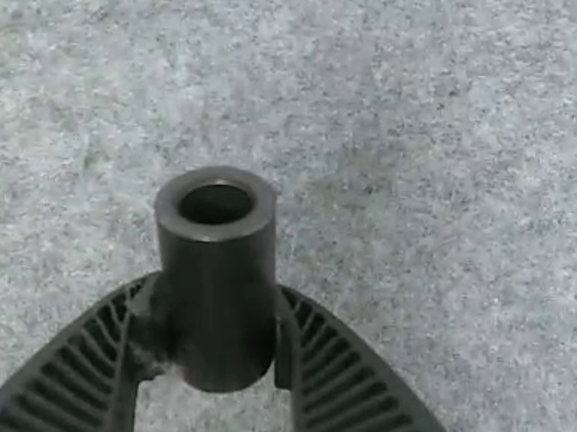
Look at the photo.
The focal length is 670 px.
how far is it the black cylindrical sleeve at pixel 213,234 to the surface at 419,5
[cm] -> about 21.8cm
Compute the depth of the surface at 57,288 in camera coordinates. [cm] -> about 24.3cm
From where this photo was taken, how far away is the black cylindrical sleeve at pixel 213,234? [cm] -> about 10.7cm
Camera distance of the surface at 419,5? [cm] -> about 29.1cm
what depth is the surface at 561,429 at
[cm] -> about 23.3cm
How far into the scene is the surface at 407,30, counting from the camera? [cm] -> about 28.7cm
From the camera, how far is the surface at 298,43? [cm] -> about 28.3cm
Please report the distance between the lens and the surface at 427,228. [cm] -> about 25.6cm
